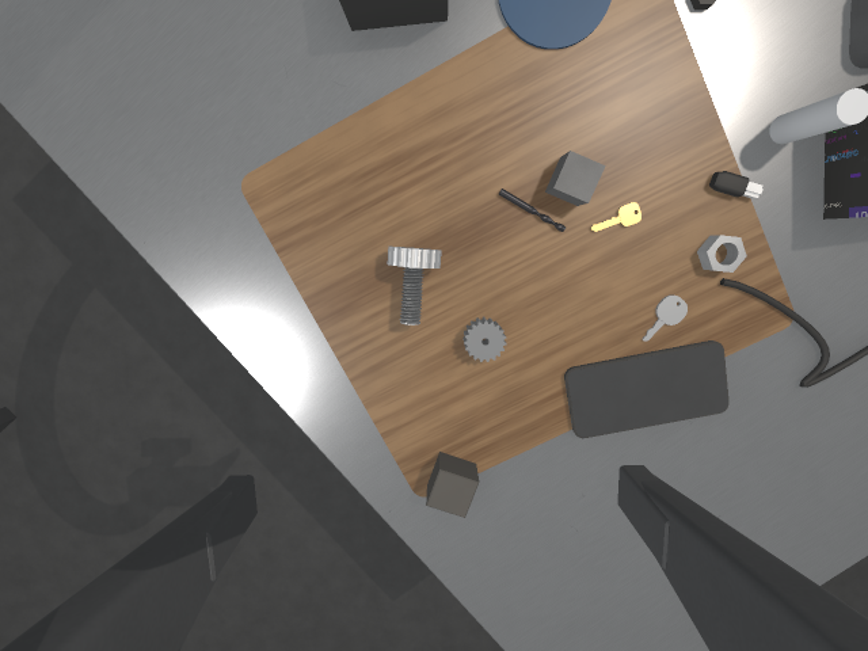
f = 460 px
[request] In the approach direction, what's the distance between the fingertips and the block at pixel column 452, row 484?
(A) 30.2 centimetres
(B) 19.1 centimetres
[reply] (A) 30.2 centimetres
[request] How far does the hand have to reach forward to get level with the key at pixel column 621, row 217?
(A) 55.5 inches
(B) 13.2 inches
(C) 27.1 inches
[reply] (B) 13.2 inches
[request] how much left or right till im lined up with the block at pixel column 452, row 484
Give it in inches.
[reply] 0.7 inches to the right
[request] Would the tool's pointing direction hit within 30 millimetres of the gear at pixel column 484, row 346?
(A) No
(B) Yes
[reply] (A) No
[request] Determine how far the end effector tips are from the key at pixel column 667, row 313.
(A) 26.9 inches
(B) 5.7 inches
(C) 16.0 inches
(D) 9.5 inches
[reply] (C) 16.0 inches
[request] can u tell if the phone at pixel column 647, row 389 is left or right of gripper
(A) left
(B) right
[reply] (B) right
